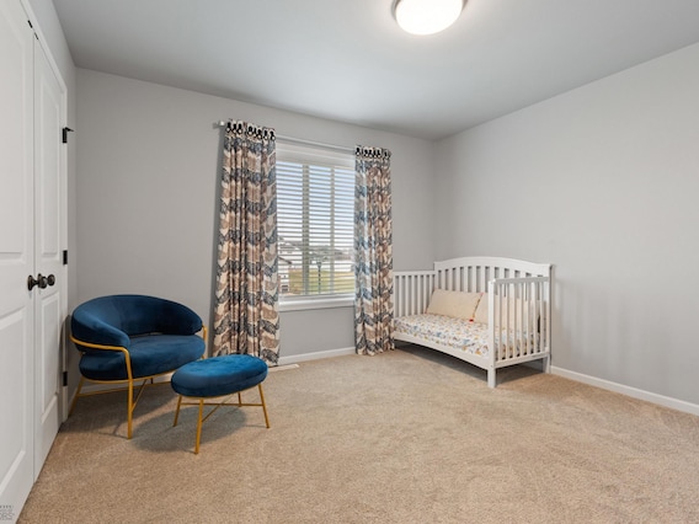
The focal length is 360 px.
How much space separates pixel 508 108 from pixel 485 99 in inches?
15.3

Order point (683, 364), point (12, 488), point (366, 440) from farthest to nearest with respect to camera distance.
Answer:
point (683, 364)
point (366, 440)
point (12, 488)

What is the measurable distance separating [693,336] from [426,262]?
97.2 inches

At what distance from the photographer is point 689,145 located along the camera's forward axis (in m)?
2.55

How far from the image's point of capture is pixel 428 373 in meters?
3.30

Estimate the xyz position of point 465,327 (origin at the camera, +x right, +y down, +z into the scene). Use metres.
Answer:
(1.11, 0.63, 3.47)

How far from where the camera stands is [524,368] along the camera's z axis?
352 cm

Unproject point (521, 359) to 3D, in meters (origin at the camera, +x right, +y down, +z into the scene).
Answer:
(1.47, 0.84, 3.13)

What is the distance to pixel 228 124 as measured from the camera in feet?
10.3

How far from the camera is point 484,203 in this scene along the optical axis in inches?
157

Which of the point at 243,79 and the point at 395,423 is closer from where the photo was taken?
the point at 395,423

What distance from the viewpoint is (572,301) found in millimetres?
3225

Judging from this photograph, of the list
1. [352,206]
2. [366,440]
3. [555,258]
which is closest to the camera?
[366,440]

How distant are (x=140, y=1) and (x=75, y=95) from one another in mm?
1099

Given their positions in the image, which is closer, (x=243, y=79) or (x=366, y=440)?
(x=366, y=440)

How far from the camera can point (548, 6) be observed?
211 centimetres

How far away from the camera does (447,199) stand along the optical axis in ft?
14.5

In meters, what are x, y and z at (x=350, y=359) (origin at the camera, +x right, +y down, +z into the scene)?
(0.00, 1.02, 3.70)

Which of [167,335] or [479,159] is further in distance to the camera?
[479,159]

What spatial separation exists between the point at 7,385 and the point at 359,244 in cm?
307

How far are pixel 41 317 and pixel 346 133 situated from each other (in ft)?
10.4

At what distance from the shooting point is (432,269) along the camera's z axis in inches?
180

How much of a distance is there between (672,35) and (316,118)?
277cm
